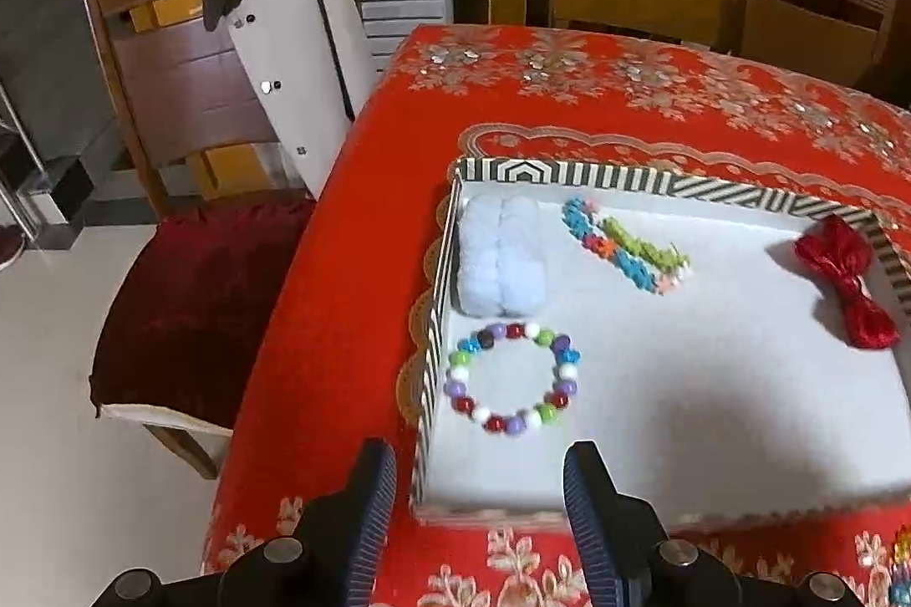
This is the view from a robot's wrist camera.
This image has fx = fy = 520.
Q: Any idea how wide the fluffy white scrunchie at (504,279) is?
A: Somewhere near 4.4 centimeters.
Q: How far away does the fluffy white scrunchie at (504,279) sit from the point where this was shot?
A: Somewhere near 26.9 centimeters.
